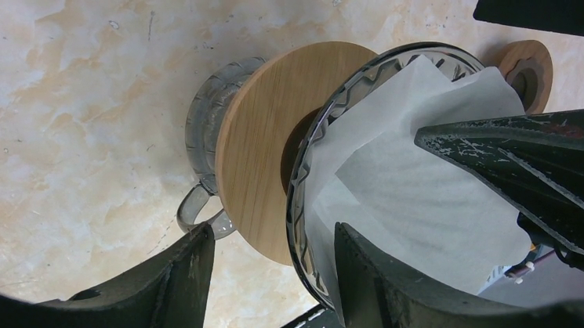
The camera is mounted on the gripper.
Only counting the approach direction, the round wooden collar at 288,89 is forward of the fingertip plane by 54mm.
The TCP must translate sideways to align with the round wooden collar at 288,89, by 7mm to the right.
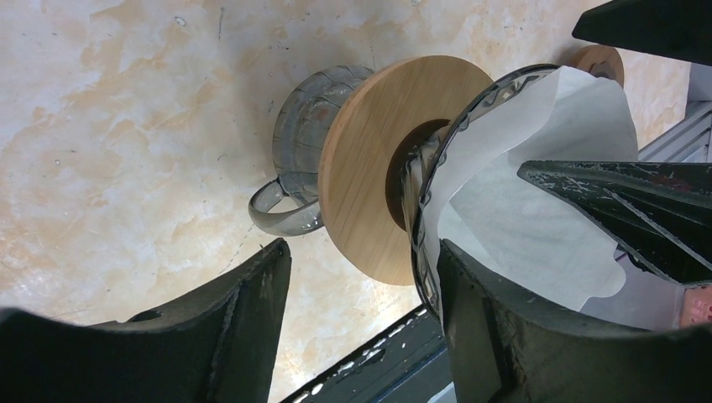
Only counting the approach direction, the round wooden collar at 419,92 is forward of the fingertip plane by 65mm.
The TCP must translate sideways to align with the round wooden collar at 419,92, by 26mm to the right.
